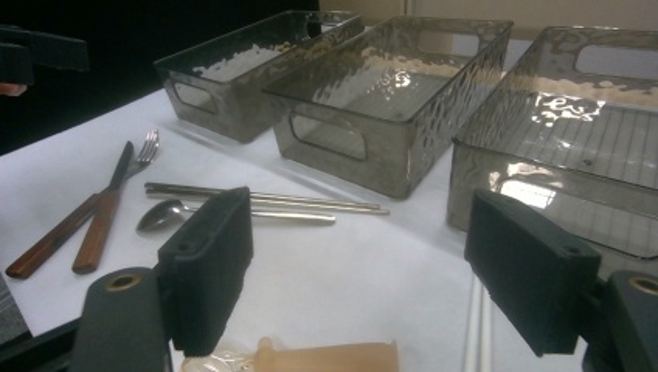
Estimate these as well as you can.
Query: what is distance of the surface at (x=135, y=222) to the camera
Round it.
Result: 0.31 m.
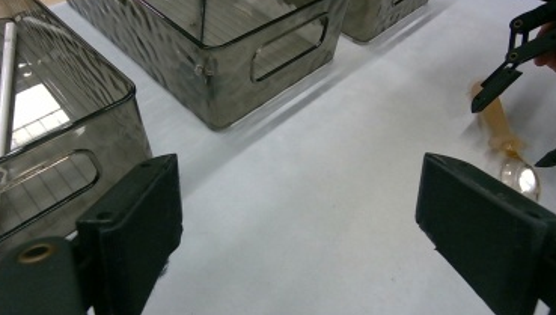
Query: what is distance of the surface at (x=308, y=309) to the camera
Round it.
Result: 0.18 m.
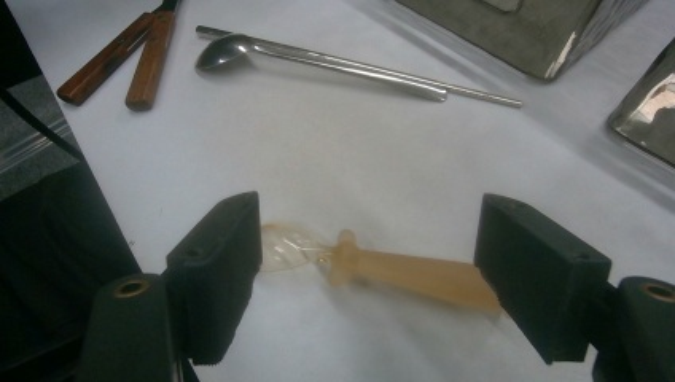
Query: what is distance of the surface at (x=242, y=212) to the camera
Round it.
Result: 0.09 m.
